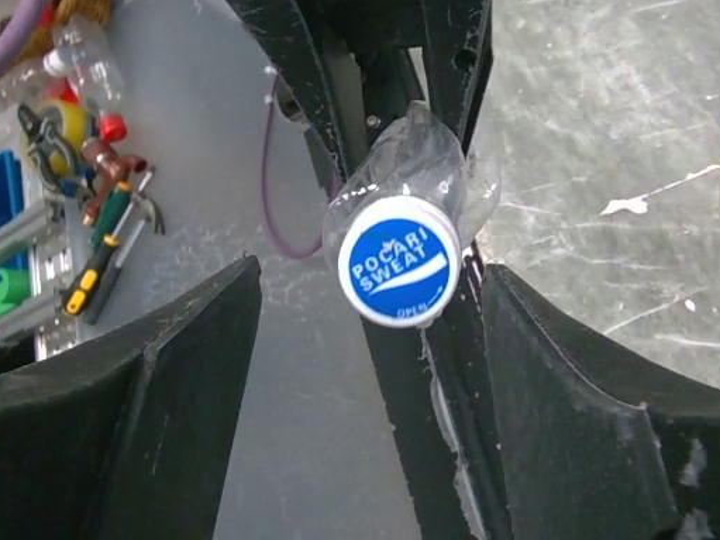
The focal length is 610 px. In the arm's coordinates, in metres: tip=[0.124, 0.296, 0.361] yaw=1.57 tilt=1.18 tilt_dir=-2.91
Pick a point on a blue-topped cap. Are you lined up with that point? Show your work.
Blue-topped cap: pixel (399, 251)
Where the gripper would land if lowered vertically: (367, 275)
Offset right in the image ≈ 0.010 m
Offset up in the image ≈ 0.005 m
Image right, in the arm's axes = (cos(yaw), sin(yaw)) = (cos(1.57), sin(1.57)) = (0.001, 1.000)
Image up, in the arm's axes = (-sin(yaw), cos(yaw)) = (-1.000, 0.001)
Move = offset right * image right + offset up * image up = 0.010 * (0.001, 1.000) + 0.005 * (-1.000, 0.001) = (-0.005, 0.010) m
New position = tip + move = (0.124, 0.296) + (-0.005, 0.010) = (0.119, 0.306) m
Length of the move = sqrt((-0.005)^2 + 0.010^2) = 0.011 m
Lined up (within 0.02 m)? 0.011 < 0.02, so yes
